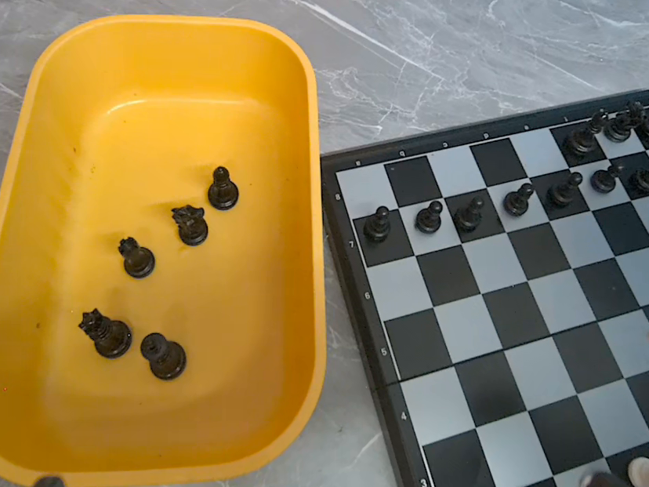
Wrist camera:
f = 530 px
The camera's distance to the surface at column 69, row 254 comes out to 32 cm.
The picture puts the surface at column 297, row 152 at a depth of 34 cm.
From the lens, the surface at column 556, row 281 is about 33 cm away.
The camera's distance to the surface at column 577, row 290 comes out to 33 cm.
The surface at column 68, row 227 appears at a camera distance of 33 cm.
